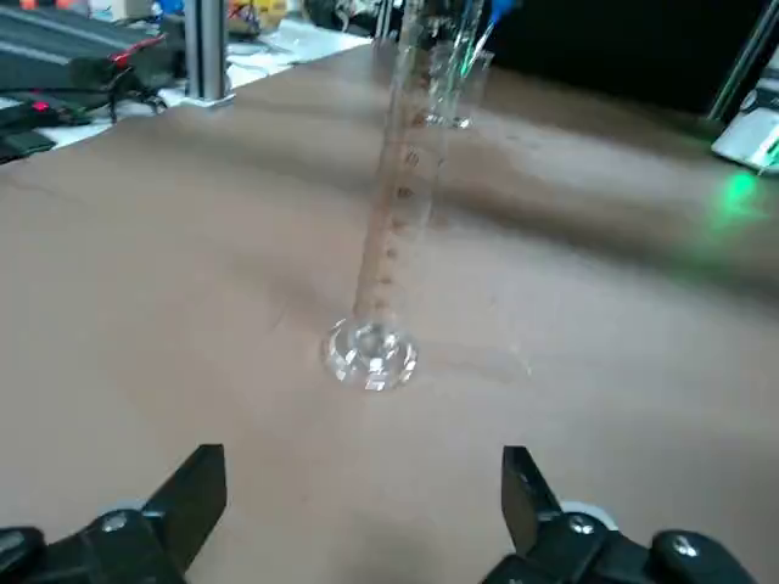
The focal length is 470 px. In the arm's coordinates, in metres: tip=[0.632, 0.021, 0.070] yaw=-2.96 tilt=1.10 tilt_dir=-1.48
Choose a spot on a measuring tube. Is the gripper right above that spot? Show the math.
Measuring tube: pixel (369, 349)
Going straight down, the gripper lands at: (344, 557)
Offset right in the image: about 0.004 m
Offset up in the image: about 0.125 m
Image right, in the arm's axes = (cos(yaw), sin(yaw)) = (cos(-2.96), sin(-2.96)) = (-0.984, -0.181)
Image up, in the arm's axes = (-sin(yaw), cos(yaw)) = (0.181, -0.984)
Move = offset right * image right + offset up * image up = 0.004 * (-0.984, -0.181) + 0.125 * (0.181, -0.984) = (0.019, -0.124) m
New position = tip + move = (0.632, 0.021) + (0.019, -0.124) = (0.651, -0.103) m
Distance to move = sqrt(0.019^2 + (-0.124)^2) = 0.125 m
Lined up (within 0.02 m)? 0.125 >= 0.02, so no
